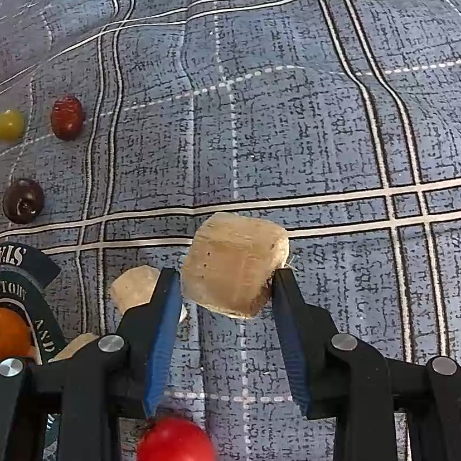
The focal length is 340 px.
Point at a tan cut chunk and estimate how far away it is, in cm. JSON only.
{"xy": [232, 260], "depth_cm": 10.6}
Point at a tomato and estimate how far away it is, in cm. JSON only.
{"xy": [176, 451], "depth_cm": 10.3}
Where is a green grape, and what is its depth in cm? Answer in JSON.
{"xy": [9, 122], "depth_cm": 21.2}
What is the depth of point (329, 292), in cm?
13.4
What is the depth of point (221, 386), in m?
0.130
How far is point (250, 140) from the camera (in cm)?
16.8
